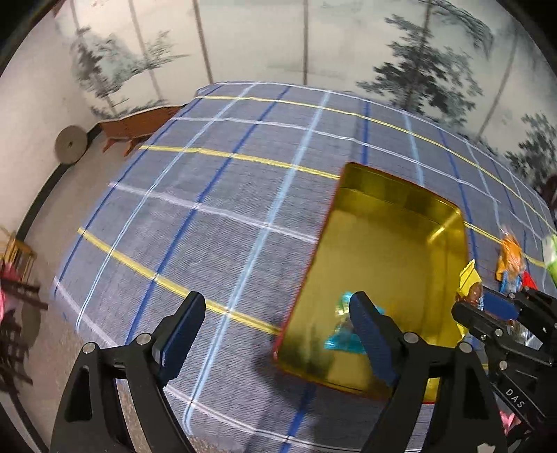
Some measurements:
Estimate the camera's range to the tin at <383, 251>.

Around 23.3 cm

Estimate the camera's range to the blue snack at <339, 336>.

Around 17.6 cm

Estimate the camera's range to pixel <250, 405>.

Around 15.7 cm

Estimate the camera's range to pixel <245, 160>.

Around 31.7 cm

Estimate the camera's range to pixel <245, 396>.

Around 16.2 cm

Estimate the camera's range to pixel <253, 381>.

Around 17.0 cm

